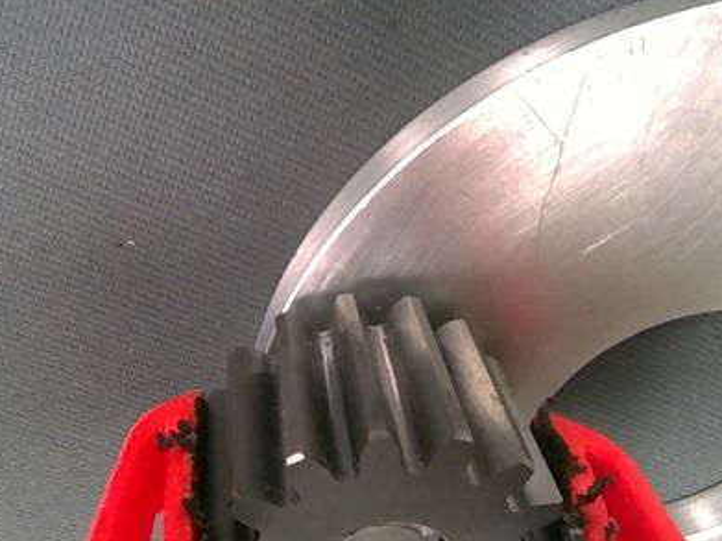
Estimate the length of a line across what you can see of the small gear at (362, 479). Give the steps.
True size ≈ 3.9 cm
Opposite edges: (208, 475), (555, 486)
Size in pixels = √((555 − 208)² + (486 − 475)²) = 347 px
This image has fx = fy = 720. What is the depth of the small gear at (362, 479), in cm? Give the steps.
Distance from the camera = focal length × true size ÷ size in pixels = 720 × 3.9 ÷ 347 = 8.1 cm
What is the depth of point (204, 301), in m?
0.106
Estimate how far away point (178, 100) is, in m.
0.091
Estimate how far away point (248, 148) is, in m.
0.094
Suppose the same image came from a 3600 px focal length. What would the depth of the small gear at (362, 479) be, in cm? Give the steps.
Distance from the camera = focal length × true size ÷ size in pixels = 3600 × 3.9 ÷ 347 = 40.5 cm
